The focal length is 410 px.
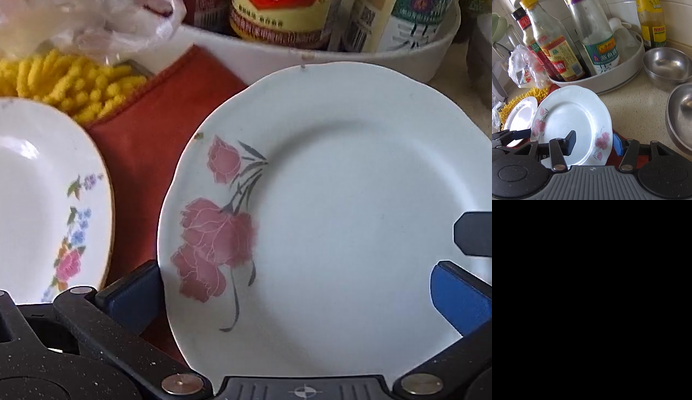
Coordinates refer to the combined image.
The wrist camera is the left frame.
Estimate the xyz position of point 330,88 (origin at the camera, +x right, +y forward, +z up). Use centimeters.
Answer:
(3.6, 16.7, 4.8)

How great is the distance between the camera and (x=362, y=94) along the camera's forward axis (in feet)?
0.553

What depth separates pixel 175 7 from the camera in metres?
0.159

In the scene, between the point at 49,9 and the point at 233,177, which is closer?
the point at 233,177

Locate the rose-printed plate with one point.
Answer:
(345,217)

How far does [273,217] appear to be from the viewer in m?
0.158

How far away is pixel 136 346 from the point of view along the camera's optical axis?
0.077 m

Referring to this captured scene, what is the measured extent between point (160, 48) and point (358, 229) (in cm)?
14.6

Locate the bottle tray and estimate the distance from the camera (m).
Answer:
[279, 57], 0.205 m

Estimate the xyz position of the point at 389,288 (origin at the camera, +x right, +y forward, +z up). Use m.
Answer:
(0.056, 0.152, -0.036)

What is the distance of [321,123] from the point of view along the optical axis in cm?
16.7

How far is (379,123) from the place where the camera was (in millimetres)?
170

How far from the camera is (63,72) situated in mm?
223

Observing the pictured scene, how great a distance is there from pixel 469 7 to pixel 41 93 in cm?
37.0

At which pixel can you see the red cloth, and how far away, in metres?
(144, 152), 0.201 metres

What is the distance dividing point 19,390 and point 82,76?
20.2cm

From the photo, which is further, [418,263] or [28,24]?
[28,24]

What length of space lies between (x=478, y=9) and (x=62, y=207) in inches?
15.24

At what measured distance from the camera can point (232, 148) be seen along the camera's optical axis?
0.516 ft

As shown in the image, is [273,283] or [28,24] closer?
[273,283]
